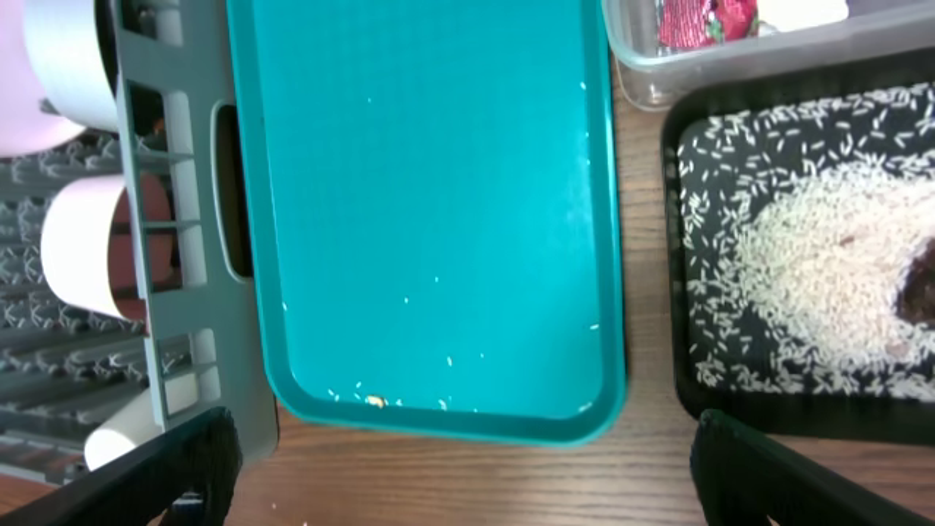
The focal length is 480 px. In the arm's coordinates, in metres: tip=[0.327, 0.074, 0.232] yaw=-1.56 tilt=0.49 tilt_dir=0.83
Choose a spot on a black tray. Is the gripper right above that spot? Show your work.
Black tray: at (815, 415)
Where the gripper would land: (595, 281)
Offset right in the image ≈ 0.125 m
Offset up in the image ≈ -0.069 m
Image right, in the arm's axes = (cos(yaw), sin(yaw)) = (cos(-1.56), sin(-1.56)) = (0.011, -1.000)
Image up, in the arm's axes = (-sin(yaw), cos(yaw)) = (1.000, 0.011)
Move = offset right × image right + offset up × image up = 0.125 × (0.011, -1.000) + (-0.069) × (1.000, 0.011) = (-0.068, -0.126) m
Target = tip + move = (0.327, 0.074) + (-0.068, -0.126) = (0.259, -0.052) m
Distance to move = √((-0.068)² + (-0.126)²) = 0.143 m
Lined up (within 0.02 m)? 0.143 ≥ 0.02, so no
